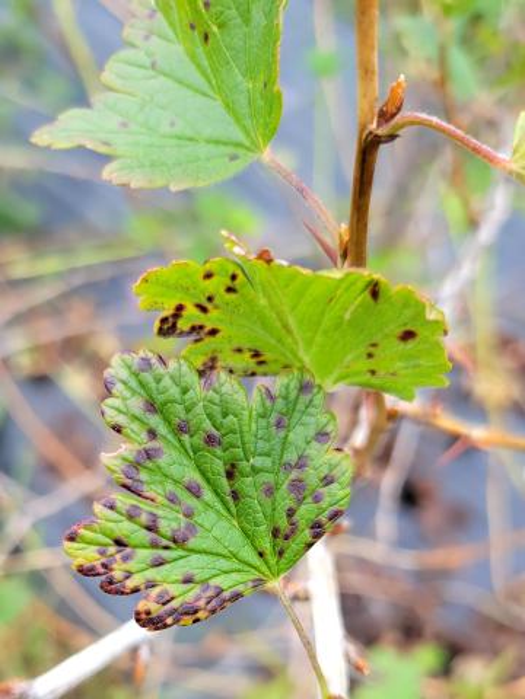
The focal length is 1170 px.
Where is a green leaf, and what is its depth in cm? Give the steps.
Position in the image: (299, 324)
Edge pixels: (136, 291), (442, 350)
Span in pixels = sqrt((442 - 136)^2 + (350 - 291)^2) = 312 px
Physical span ≈ 3.7 cm
Distance from the camera = focal length * physical span / span in pixels = 1170 * 3.7 / 312 = 13.9 cm
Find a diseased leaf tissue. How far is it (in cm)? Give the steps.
Position in the image: (209, 487)
Edge pixels: (104, 589), (314, 385)
Span in pixels = sqrt((314 - 104)^2 + (589 - 385)^2) = 293 px
Physical span ≈ 3.5 cm
Distance from the camera = focal length * physical span / span in pixels = 1170 * 3.5 / 293 = 14.0 cm
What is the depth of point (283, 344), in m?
0.146
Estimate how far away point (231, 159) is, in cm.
15.4
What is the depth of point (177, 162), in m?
0.154
